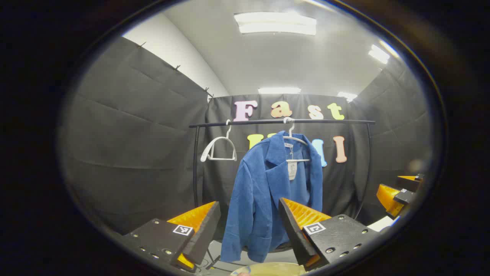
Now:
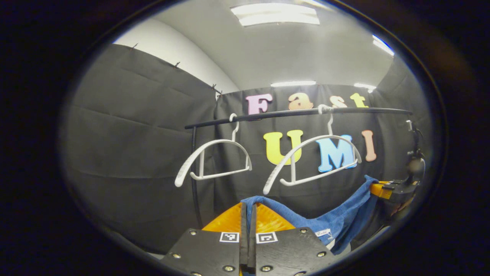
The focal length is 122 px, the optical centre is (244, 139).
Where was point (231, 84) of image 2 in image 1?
[222, 88]
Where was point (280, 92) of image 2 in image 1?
[265, 100]
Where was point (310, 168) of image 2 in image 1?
hidden
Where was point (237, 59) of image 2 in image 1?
[230, 64]
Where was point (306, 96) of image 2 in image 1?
[287, 105]
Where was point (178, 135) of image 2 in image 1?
[175, 133]
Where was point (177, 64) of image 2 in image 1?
[177, 67]
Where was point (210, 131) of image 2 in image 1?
[201, 131]
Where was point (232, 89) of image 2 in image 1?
[222, 94]
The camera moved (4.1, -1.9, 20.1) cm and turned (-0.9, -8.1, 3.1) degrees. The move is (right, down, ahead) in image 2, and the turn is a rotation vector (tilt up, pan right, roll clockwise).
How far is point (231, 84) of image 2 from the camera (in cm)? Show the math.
Same point in image 1: (222, 88)
Lens distortion: too large to triangulate
Estimated depth: about 277.9 cm
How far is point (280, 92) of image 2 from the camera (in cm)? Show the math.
Same point in image 1: (265, 100)
Lens distortion: too large to triangulate
Estimated depth: about 125.6 cm
